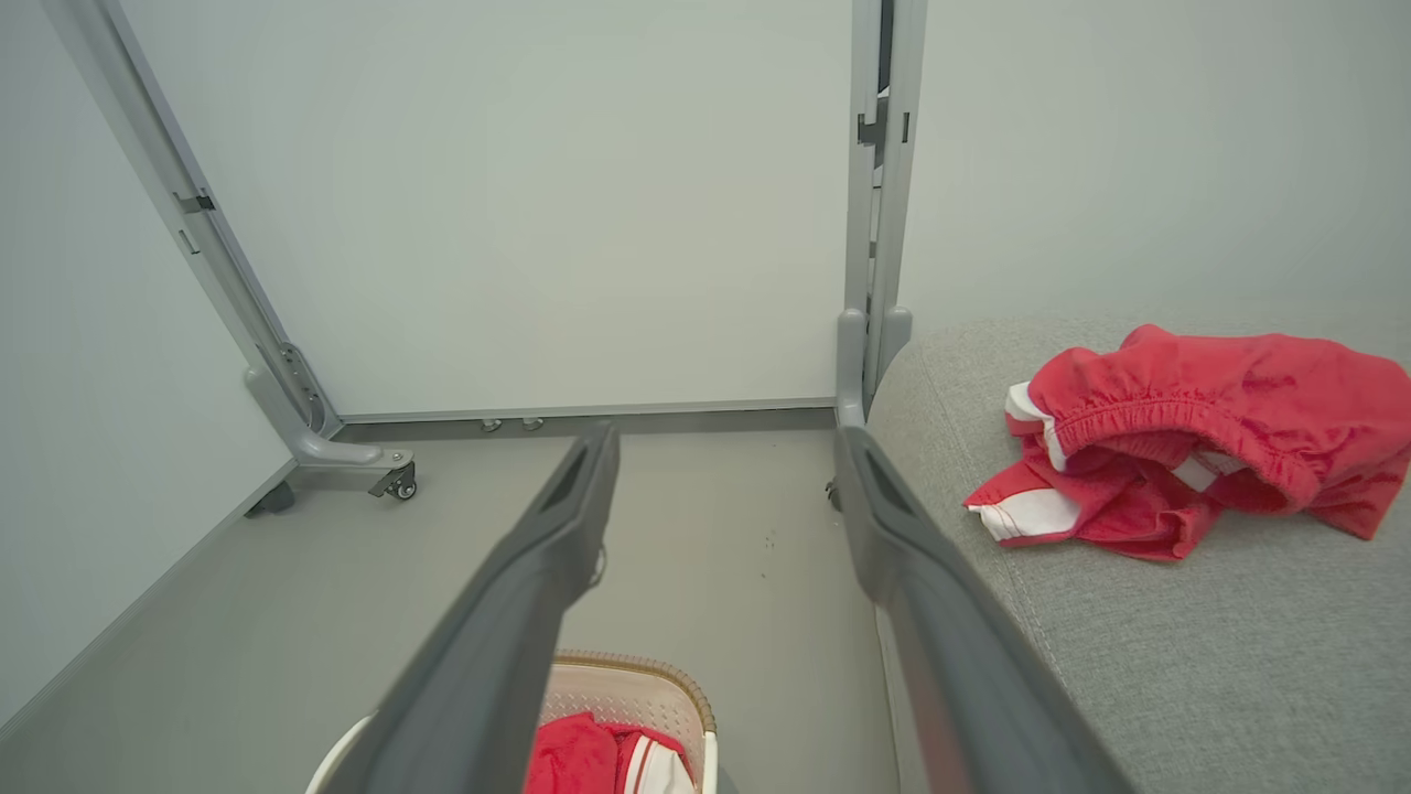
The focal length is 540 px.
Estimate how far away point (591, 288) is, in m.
0.838
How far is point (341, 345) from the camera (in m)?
0.939
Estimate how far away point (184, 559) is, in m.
0.739
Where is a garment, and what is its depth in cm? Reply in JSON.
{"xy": [1191, 430], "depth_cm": 24.4}
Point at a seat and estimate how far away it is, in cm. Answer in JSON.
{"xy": [1213, 651], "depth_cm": 22.9}
